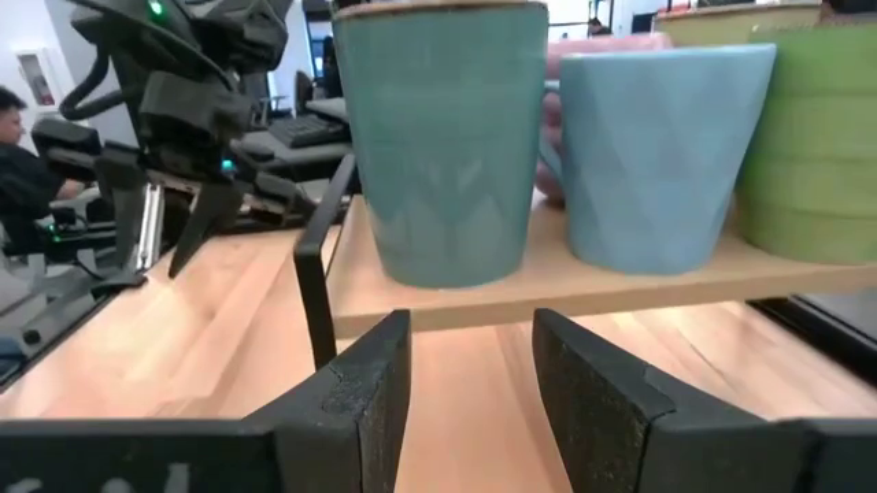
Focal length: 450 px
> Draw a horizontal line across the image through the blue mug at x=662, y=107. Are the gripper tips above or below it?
below
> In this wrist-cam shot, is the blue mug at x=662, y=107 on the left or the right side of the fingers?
right
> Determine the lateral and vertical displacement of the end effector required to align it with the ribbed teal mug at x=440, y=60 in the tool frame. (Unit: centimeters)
0.9 cm to the left; 6.3 cm up
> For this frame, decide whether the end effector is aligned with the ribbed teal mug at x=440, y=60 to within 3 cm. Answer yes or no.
no
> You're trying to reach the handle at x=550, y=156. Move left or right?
right
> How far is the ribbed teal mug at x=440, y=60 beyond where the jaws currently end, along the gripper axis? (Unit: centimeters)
8.4 cm
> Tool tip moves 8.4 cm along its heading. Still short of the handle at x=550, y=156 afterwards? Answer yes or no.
yes
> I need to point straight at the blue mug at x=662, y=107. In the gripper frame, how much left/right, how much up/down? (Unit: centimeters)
8.3 cm to the right; 4.6 cm up
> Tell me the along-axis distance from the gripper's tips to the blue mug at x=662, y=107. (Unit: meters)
0.095 m
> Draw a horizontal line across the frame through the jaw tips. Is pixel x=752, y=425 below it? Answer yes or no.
yes
